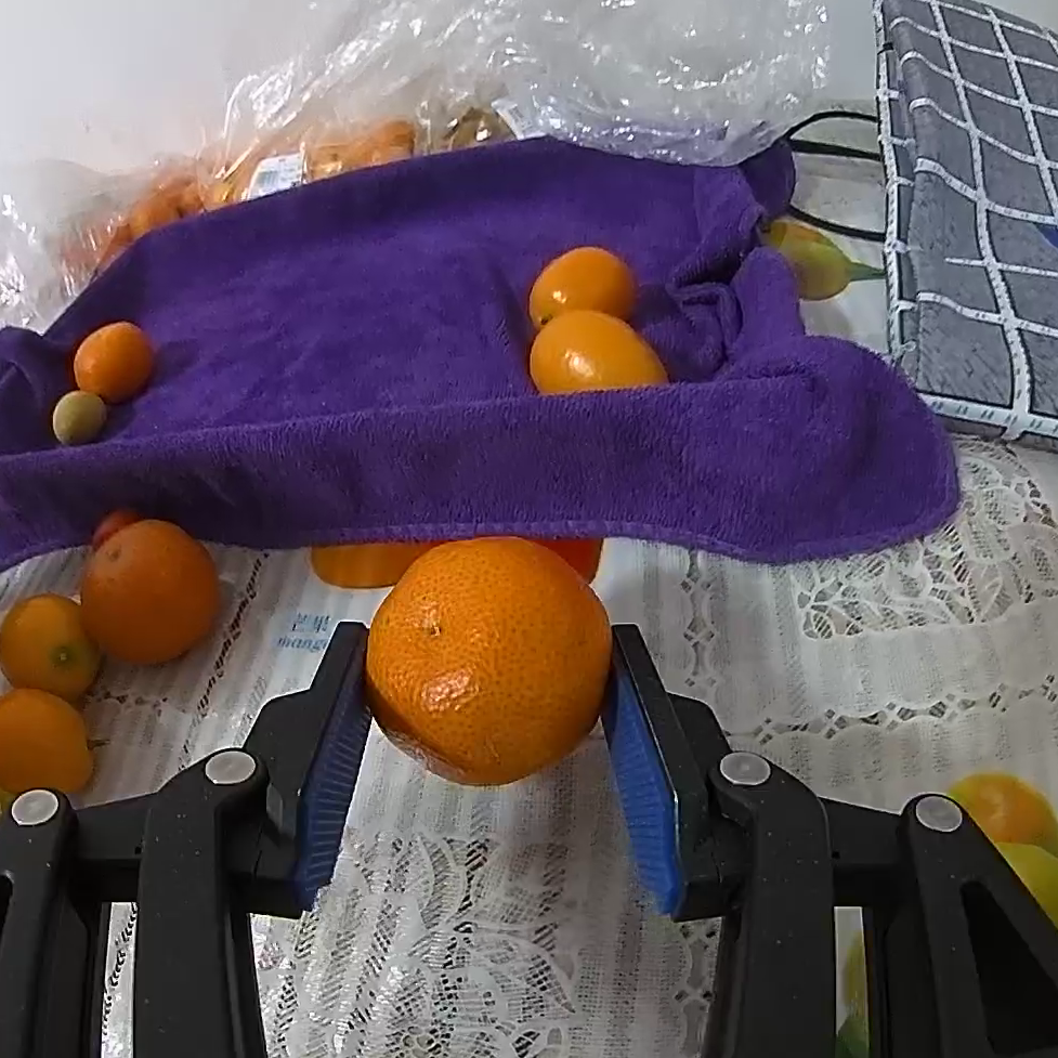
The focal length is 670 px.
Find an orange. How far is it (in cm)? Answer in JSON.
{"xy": [488, 651], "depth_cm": 9.6}
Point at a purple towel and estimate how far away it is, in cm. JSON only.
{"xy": [339, 332], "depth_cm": 26.3}
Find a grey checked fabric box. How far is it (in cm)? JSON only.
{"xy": [1013, 132], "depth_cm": 20.4}
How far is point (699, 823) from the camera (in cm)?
6.8
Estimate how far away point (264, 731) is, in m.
0.083
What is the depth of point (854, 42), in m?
0.349
